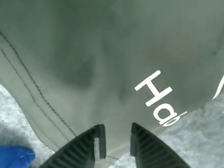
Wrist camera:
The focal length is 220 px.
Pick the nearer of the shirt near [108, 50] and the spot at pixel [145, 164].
spot at pixel [145, 164]
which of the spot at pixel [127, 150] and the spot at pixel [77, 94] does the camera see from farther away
spot at pixel [127, 150]
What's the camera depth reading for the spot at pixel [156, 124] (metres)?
0.177
